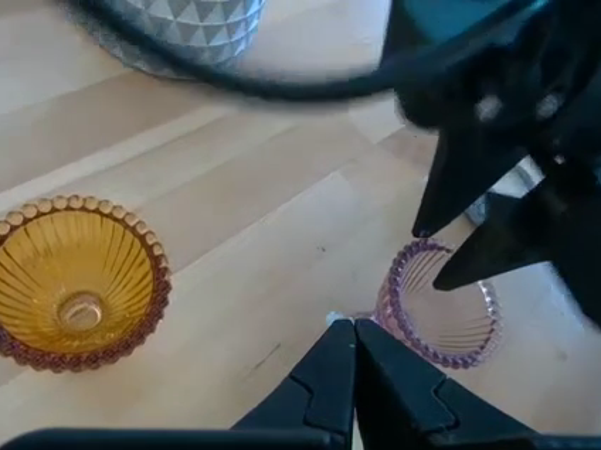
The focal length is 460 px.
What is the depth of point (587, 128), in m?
0.17
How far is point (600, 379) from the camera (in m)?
0.38
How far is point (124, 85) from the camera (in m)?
0.32
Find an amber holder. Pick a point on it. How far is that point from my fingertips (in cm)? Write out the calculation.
Where the fingertips would meet: pixel (350, 339), depth ≈ 11.0 cm
Amber holder: pixel (67, 279), depth ≈ 20.7 cm
Forward = object depth − fingertip depth = 20.7 − 11.0 = 9.7 cm
Right of the fingertips ≈ -11.9 cm
Down from the fingertips ≈ -1.0 cm
Distance = √(forward² + right² + down²) = √(9.7² + (-11.9)² + (-1.0)²) = 15.4 cm
